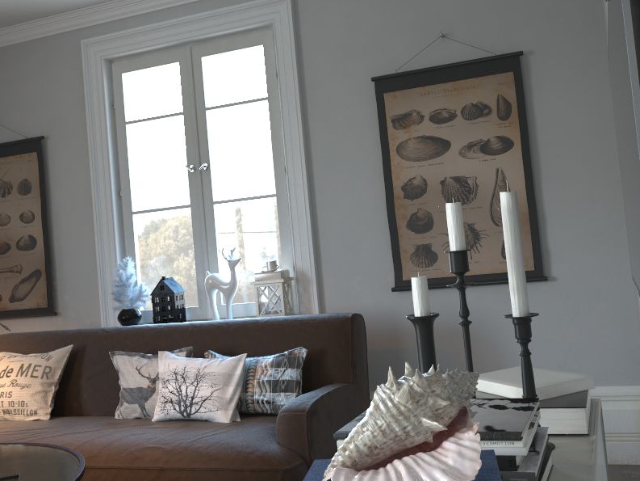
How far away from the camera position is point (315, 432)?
275 centimetres

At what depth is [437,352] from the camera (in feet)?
12.1

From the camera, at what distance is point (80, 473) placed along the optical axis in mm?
2330

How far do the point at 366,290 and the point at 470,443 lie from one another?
9.99ft

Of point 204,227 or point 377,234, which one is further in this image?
point 204,227

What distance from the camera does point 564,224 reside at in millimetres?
3444

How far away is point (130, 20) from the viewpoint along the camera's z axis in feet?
14.3

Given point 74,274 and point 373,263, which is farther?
point 74,274

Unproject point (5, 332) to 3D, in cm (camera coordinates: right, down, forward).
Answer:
(-204, 59, 477)

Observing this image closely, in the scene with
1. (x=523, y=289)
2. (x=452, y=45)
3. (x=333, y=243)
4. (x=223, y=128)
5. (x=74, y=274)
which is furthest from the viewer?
(x=74, y=274)

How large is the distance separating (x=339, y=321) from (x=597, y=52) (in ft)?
5.86

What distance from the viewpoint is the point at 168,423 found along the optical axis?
125 inches

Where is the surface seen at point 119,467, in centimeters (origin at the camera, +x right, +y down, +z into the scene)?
(-77, 87, 283)

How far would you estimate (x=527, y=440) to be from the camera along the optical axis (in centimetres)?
96

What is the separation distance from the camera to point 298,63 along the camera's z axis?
155 inches

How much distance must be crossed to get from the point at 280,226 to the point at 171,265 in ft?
2.49

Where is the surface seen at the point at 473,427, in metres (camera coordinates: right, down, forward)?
(0.17, 0.21, 0.81)

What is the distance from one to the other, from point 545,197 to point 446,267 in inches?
23.7

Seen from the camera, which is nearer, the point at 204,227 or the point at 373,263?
the point at 373,263

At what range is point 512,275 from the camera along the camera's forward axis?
120 cm

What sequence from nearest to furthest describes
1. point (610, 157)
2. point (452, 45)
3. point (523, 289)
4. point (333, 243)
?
point (523, 289), point (610, 157), point (452, 45), point (333, 243)

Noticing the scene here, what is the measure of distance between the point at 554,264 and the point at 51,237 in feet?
10.1

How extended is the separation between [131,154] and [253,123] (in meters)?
0.85
